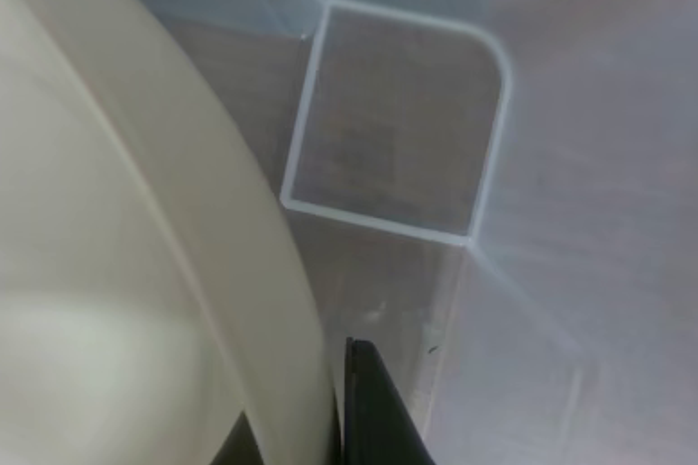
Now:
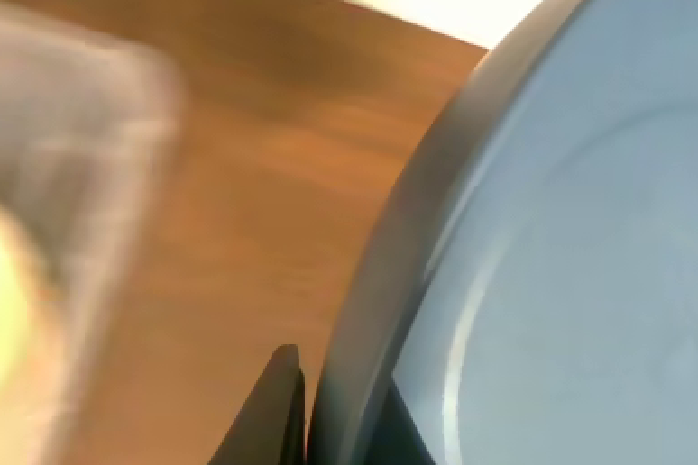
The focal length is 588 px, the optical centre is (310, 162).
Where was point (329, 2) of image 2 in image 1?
out of view
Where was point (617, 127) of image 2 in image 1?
moved
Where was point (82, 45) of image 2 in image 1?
out of view
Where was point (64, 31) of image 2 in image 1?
out of view
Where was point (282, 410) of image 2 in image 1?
on the gripper
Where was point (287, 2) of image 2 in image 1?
out of view
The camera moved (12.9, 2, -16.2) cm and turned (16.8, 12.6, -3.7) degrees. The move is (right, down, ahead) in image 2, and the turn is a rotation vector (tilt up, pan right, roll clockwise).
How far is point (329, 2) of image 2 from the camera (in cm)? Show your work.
Match in image 1: out of view, so can't triangulate
Depth: about 45.0 cm
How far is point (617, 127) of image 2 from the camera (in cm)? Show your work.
Match in image 1: it moved, so can't triangulate
Depth: about 9.2 cm
